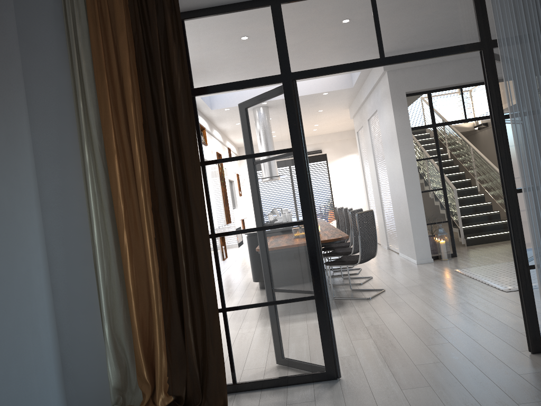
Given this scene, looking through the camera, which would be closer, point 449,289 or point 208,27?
point 208,27

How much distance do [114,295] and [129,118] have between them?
1143 mm

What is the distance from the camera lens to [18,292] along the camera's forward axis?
2.76m

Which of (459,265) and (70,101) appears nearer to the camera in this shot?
(70,101)

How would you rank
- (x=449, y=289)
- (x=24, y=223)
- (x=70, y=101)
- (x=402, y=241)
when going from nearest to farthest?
1. (x=24, y=223)
2. (x=70, y=101)
3. (x=449, y=289)
4. (x=402, y=241)

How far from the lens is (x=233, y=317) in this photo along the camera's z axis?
327 cm

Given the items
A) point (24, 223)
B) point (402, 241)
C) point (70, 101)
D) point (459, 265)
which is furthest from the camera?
point (402, 241)

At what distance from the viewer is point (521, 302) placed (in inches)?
125

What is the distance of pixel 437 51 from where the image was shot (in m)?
3.23

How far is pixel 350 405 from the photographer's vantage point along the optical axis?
2.80m

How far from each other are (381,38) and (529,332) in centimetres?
224

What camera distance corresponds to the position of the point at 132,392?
9.94 ft

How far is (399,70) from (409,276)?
324 centimetres

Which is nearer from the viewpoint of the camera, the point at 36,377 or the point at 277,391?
the point at 36,377

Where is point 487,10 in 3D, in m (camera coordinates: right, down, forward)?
(1.50, -1.24, 3.23)

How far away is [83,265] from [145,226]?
552 millimetres

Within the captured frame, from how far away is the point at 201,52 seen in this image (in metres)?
3.33

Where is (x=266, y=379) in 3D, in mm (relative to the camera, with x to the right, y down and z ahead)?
(-28, 1309, 3252)

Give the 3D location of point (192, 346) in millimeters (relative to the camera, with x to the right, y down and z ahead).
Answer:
(-483, 959, 2885)

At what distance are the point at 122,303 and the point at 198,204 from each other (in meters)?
0.82

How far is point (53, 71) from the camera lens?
3.15 meters

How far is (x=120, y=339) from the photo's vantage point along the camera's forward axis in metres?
3.01

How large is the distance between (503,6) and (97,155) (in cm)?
277
